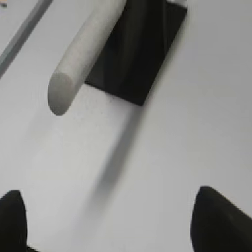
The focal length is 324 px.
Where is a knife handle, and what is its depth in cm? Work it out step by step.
Location: (81, 63)
Edges: (69, 45), (96, 60)
Span in pixels = sqrt((96 - 69)^2 + (60 - 45)^2) = 31 px
True span ≈ 2.1 cm
Distance from the camera = focal length * true span / span in pixels = 324 * 2.1 / 31 = 21.9 cm
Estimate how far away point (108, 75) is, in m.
0.350
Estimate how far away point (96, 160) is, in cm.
34.8
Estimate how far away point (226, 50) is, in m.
0.409
